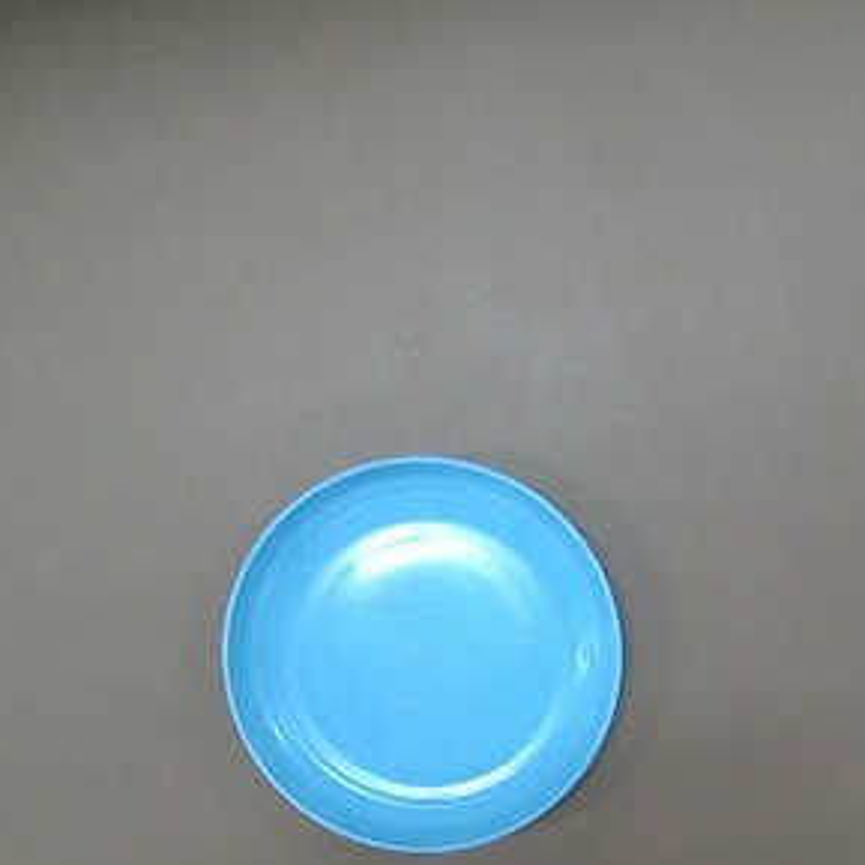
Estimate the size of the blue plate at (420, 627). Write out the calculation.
True span ≈ 19.8 cm
Edges: (246, 743), (600, 566)
Span in the image = √((600 − 246)² + (743 − 566)²) = 396 px
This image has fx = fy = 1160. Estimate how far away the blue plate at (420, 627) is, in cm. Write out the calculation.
Depth = focal length × true span ÷ span in the image = 1160 × 19.8 ÷ 396 = 58.0 cm
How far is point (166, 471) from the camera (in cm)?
59.1
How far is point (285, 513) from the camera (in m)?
0.568
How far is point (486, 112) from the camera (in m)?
0.579
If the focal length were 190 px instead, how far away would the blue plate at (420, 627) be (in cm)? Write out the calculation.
Depth = focal length × true span ÷ span in the image = 190 × 19.8 ÷ 396 = 9.5 cm
